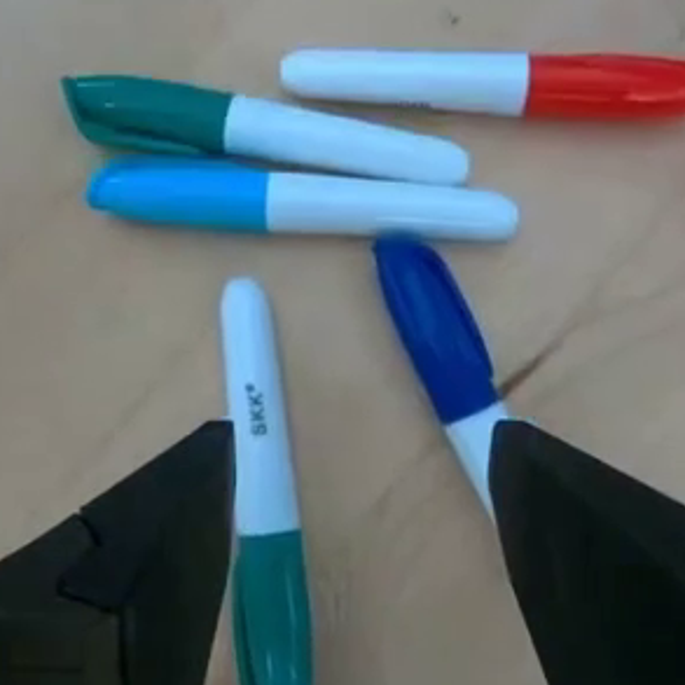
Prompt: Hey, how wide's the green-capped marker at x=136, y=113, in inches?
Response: 0.5 in.

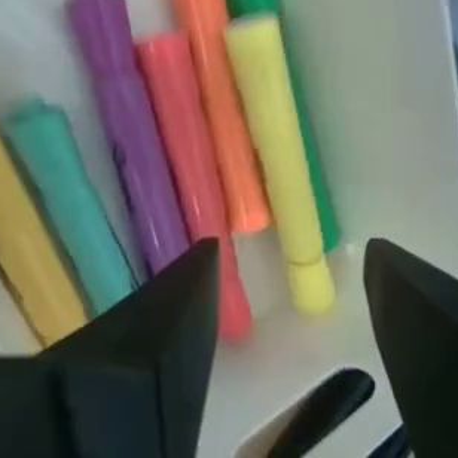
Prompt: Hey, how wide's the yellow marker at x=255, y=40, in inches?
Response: 0.6 in.

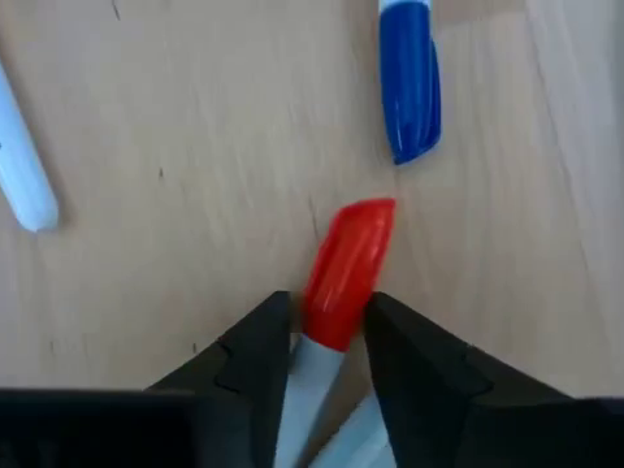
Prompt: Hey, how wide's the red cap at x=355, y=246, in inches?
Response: 0.6 in.

